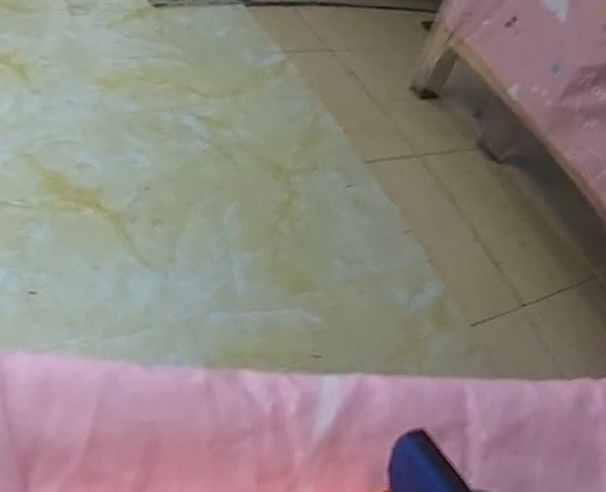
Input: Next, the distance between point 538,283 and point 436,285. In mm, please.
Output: 330
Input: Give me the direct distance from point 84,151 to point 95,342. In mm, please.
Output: 501
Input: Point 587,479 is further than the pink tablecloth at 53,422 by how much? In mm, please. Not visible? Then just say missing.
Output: 40
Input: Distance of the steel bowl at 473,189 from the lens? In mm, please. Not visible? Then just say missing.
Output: missing
